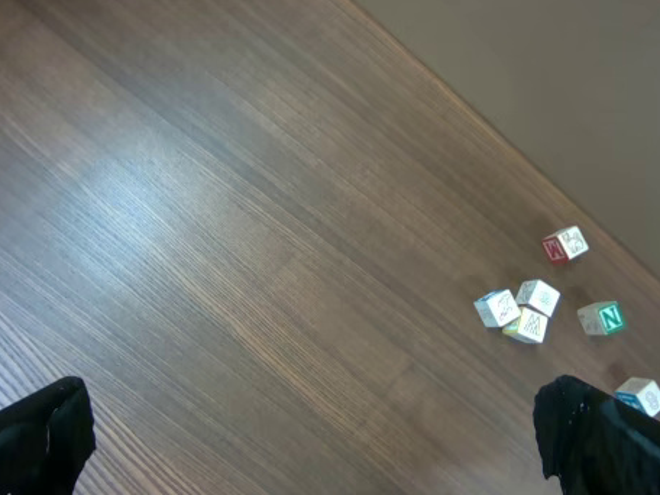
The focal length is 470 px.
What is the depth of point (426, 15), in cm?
52.9
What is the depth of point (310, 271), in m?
0.488
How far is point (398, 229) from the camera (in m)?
0.519
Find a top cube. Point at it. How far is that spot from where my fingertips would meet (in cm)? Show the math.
Where the fingertips would meet: at (318, 402), depth ~ 9.5 cm
Top cube: at (563, 243), depth ~ 52.6 cm
Forward = object depth - fingertip depth = 52.6 - 9.5 = 43.1 cm
Right of the fingertips ~ 27.1 cm
Down from the fingertips ~ -2.5 cm
Total distance = sqrt(forward**2 + right**2 + down**2) = sqrt(43.1**2 + 27.1**2 + (-2.5)**2) = 51.0 cm
